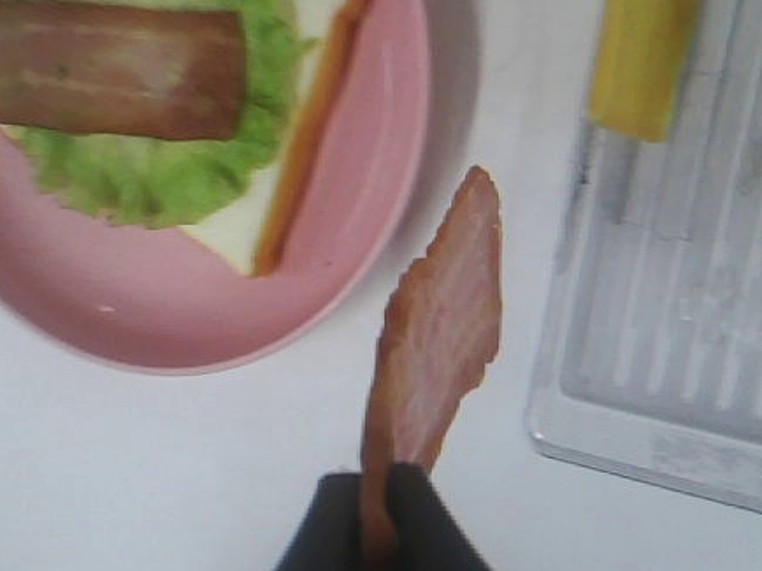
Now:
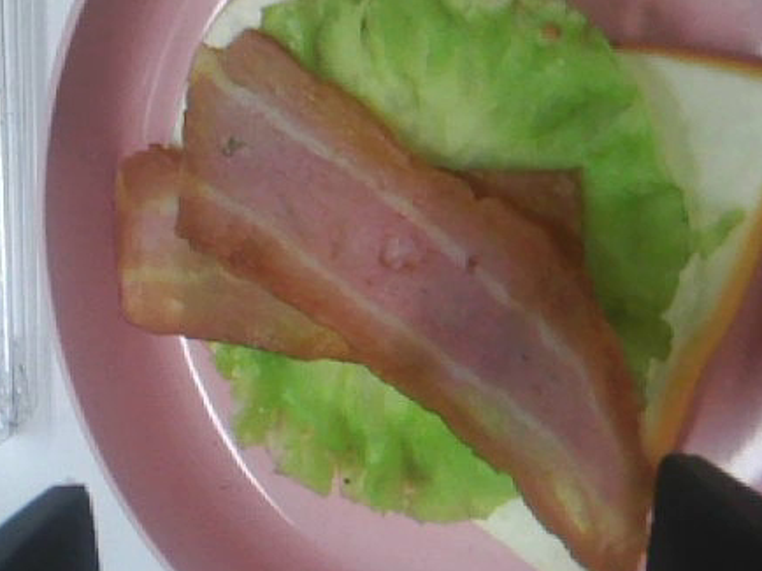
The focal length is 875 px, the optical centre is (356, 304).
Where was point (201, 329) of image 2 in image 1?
[9, 117]
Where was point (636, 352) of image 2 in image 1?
[271, 123]
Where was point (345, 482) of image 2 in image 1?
[107, 218]
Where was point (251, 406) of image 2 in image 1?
[45, 170]
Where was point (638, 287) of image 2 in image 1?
[269, 78]
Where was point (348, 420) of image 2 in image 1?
[108, 175]
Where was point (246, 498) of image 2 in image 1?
[37, 251]
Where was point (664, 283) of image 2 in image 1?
[282, 76]
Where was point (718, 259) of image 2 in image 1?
[308, 64]
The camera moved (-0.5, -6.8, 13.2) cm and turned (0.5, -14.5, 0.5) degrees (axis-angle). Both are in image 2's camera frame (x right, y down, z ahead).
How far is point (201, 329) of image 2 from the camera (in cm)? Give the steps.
Match in image 1: (9, 117)
Lens distortion: small
Corrected for the turn = (9, 117) rotated by (-0.5, 14.5, -0.5) degrees = (245, 138)
Parallax in y = 138 - 329 = -191 px
Pixels from centre = 138 - 304 = -166 px
Depth = (focal length × move down - pixels from centre × move ahead) / parallax = (875 × (-6.8) - (-166) × 13.2) / (-191) = (-5950 - (-2191.2)) / (-191) = -3758.8 / (-191) = 19.7 cm
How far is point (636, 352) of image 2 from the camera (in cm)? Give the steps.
Match in image 1: (271, 123)
Lens distortion: small
Corrected for the turn = (271, 123) rotated by (-0.5, 14.5, -0.5) degrees = (492, 129)
Parallax in y = 129 - 352 = -223 px
Pixels from centre = 129 - 304 = -175 px
Depth = (focal length × move down - pixels from centre × move ahead) / parallax = (875 × (-6.8) - (-175) × 13.2) / (-223) = (-5950 - (-2310)) / (-223) = -3640 / (-223) = 16.3 cm
